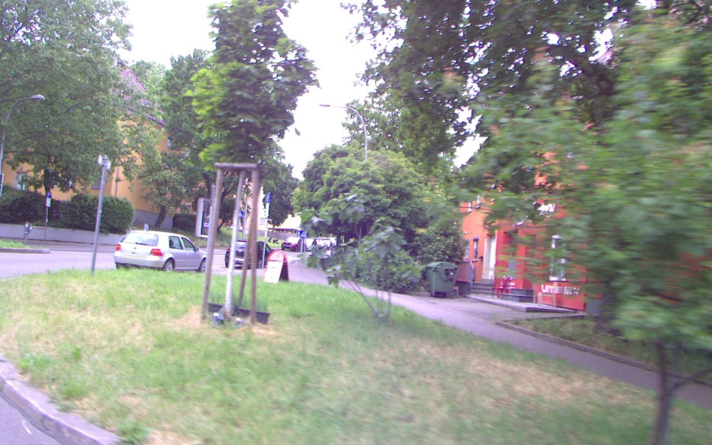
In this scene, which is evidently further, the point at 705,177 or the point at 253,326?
the point at 253,326

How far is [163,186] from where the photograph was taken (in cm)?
4188

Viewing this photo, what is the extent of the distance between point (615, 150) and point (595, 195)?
1.10 feet

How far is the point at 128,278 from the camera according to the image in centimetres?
1124

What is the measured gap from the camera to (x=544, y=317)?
12.0 m

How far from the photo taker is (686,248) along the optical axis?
2.55m

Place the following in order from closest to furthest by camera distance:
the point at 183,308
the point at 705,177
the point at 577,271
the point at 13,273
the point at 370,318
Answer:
the point at 705,177 < the point at 577,271 < the point at 183,308 < the point at 370,318 < the point at 13,273

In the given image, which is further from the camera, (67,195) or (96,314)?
(67,195)

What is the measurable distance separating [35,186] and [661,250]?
43673 mm

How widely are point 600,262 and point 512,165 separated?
1112 millimetres

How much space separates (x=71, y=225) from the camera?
3693 cm

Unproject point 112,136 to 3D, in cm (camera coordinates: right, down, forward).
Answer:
(-1450, -488, 2825)

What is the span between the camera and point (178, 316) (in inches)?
273

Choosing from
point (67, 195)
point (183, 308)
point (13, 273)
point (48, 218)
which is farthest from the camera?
point (67, 195)

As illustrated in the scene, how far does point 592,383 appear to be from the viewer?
6.61m

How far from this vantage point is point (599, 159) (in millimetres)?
3398

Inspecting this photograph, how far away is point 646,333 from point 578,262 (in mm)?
613

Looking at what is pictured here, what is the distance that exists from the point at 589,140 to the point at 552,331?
8817mm

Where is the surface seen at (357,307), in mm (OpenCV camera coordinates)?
(35, 1866, 10616)

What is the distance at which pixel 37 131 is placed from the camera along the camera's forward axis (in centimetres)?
2427

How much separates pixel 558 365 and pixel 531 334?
3.80m

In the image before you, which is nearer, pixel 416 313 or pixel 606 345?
pixel 606 345

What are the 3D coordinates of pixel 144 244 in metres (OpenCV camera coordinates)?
(-6.72, 0.67, 14.86)
